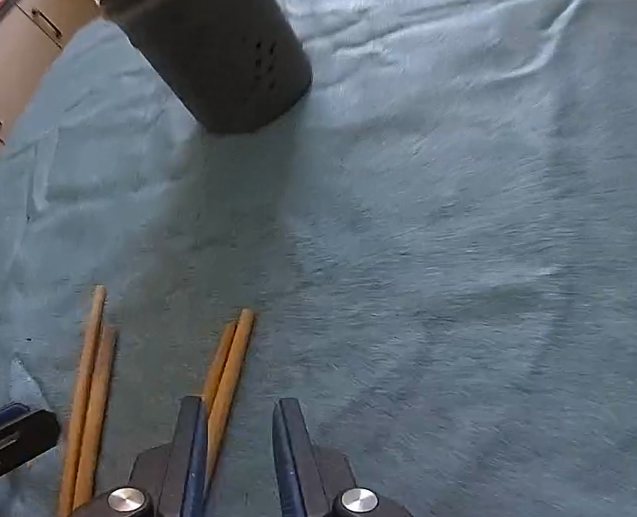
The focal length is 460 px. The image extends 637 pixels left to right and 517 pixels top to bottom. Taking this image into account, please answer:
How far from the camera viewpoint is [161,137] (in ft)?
0.890

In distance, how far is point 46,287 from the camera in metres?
0.244

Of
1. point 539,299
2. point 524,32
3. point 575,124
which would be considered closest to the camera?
point 539,299

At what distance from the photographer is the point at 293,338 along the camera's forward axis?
17.2 cm

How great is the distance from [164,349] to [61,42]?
4.479 ft

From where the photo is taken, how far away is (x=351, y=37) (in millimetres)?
254

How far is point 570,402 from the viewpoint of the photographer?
0.126 meters

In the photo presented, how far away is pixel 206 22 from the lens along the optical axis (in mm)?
183

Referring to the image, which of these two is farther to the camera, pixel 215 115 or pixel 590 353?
pixel 215 115

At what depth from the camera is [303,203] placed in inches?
7.99

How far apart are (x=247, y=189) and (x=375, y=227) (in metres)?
0.071

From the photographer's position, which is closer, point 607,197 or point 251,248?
point 607,197

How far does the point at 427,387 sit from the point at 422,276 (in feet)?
0.134

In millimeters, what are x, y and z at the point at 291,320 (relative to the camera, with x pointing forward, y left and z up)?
(176, 10, -24)

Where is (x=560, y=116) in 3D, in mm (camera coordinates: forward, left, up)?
(177, -109, 63)

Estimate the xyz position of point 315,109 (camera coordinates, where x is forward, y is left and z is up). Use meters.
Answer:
(0.231, 0.000, 0.077)

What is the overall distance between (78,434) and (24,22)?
1.326m

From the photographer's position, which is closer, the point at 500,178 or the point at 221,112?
the point at 500,178

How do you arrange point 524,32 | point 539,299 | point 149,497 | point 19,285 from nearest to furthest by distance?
1. point 149,497
2. point 539,299
3. point 524,32
4. point 19,285

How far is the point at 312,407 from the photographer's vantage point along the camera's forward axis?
0.510 ft

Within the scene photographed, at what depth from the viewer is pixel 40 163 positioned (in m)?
0.329

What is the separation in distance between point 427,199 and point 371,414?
0.282 ft

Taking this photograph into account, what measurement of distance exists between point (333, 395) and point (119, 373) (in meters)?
0.103
